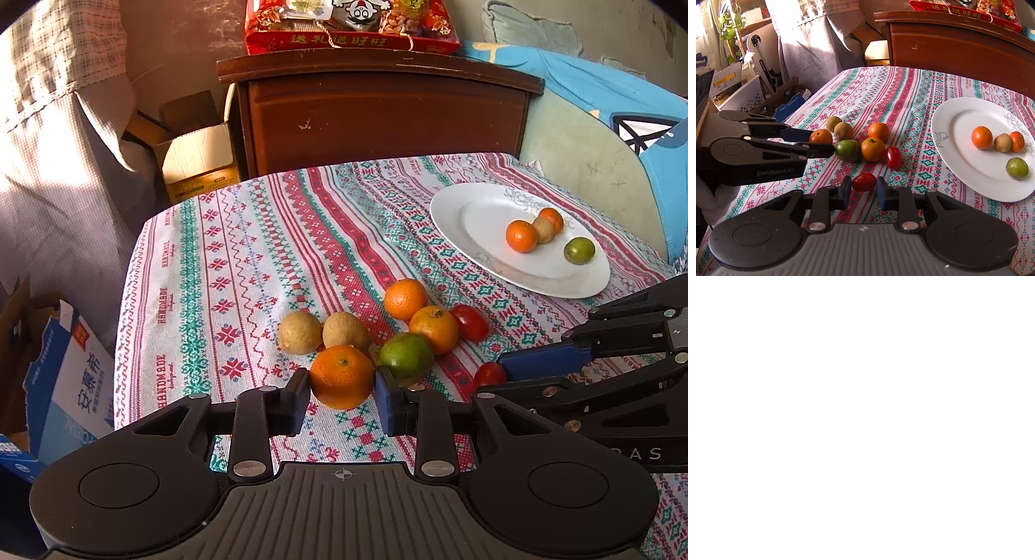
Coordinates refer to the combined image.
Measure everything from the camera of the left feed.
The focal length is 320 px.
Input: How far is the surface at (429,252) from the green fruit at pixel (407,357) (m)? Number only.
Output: 0.137
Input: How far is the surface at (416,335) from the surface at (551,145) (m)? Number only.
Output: 0.472
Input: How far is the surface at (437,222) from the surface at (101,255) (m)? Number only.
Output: 0.457
